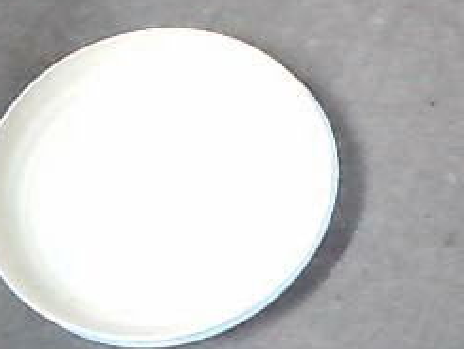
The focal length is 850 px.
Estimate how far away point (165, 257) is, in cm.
48.3
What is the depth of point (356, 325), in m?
0.461
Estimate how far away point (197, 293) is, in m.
0.470
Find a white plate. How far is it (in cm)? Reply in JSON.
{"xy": [158, 175], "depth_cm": 50.8}
